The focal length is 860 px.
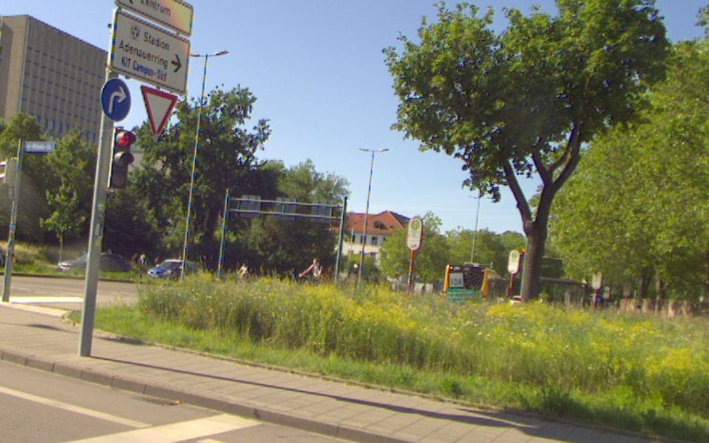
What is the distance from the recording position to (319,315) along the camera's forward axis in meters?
14.7

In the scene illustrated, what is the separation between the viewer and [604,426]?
11.2 m

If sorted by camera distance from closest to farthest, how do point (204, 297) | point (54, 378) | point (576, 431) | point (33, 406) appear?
point (33, 406)
point (54, 378)
point (576, 431)
point (204, 297)

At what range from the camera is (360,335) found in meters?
14.2

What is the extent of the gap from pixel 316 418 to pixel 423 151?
20789mm

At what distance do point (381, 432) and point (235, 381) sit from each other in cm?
268

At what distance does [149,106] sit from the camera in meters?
12.2

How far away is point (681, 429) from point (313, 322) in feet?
18.7

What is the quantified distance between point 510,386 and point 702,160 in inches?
1404

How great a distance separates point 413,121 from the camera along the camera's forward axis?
27408 mm

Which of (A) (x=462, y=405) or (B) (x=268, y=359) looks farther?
(B) (x=268, y=359)

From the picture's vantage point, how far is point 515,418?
11462mm

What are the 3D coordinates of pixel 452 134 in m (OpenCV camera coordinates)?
(2.69, -2.40, 26.30)

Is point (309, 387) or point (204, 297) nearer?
point (309, 387)

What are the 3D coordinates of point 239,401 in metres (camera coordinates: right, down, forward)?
(-1.34, 2.02, 9.83)

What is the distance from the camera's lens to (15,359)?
1105cm

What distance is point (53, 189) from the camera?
67065 mm

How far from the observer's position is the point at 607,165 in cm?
5212

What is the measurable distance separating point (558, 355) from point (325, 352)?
11.6ft

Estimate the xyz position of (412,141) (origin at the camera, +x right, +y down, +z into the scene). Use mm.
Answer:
(1715, -2430, 28494)

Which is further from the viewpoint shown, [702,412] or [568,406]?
[702,412]

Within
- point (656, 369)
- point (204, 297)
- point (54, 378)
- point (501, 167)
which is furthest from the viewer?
point (501, 167)

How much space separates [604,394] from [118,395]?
669 centimetres
